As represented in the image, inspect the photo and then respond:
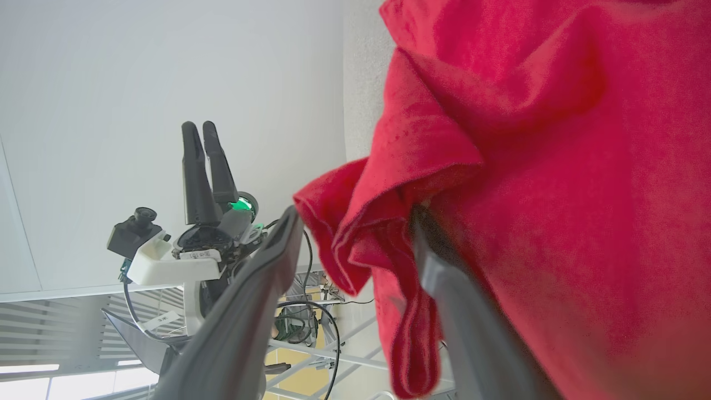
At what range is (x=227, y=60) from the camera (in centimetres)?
58.4

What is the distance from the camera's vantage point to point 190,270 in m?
0.21

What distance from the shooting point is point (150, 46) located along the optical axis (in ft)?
1.79

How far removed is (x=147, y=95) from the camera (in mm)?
559

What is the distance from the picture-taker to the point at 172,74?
56.4cm

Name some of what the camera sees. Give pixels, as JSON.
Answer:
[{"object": "red garment", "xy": [555, 165]}]

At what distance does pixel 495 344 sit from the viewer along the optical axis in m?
0.06

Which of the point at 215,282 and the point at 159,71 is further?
the point at 159,71

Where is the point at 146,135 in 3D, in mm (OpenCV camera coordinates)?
(-443, -131, 570)

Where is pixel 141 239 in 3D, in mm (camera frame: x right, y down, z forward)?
(-195, 39, 245)

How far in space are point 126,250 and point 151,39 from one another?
1.719 feet

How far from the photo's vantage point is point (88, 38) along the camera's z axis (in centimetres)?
51.5

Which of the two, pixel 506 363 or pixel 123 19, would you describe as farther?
pixel 123 19

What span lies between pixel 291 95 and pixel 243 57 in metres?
0.13

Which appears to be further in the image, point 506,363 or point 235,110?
point 235,110

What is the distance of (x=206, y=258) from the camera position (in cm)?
21.6

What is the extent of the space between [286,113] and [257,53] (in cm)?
14.0

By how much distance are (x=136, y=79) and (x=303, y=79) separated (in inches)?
13.52
